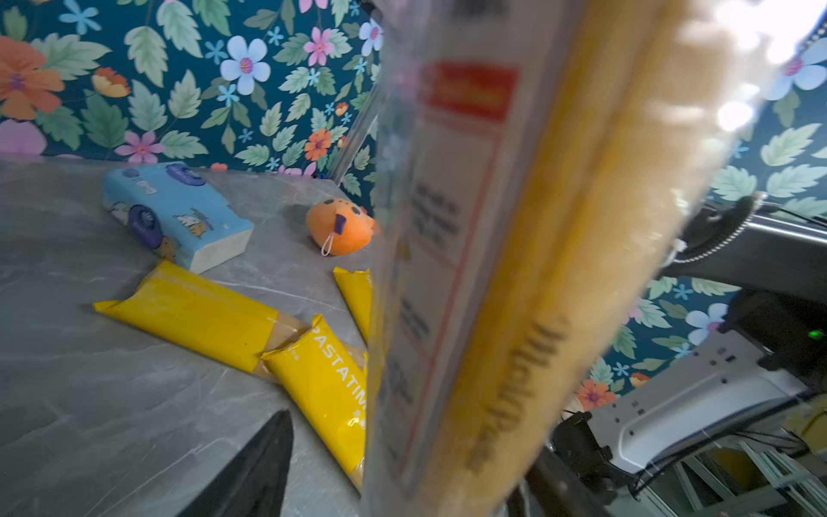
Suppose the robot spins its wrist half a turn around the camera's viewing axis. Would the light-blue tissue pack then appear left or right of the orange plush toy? Right.
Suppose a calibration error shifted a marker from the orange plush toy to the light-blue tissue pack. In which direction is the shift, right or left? Left.
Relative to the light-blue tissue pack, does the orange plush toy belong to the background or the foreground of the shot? The background.
